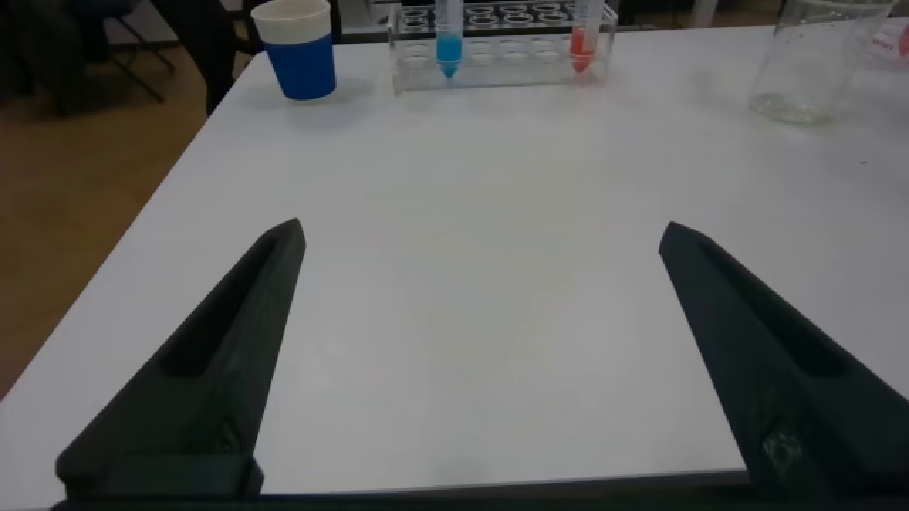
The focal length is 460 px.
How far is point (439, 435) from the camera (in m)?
0.23
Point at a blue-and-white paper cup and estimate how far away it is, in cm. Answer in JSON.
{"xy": [301, 36], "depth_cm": 44.4}
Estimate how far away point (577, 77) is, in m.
0.52
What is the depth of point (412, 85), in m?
0.52
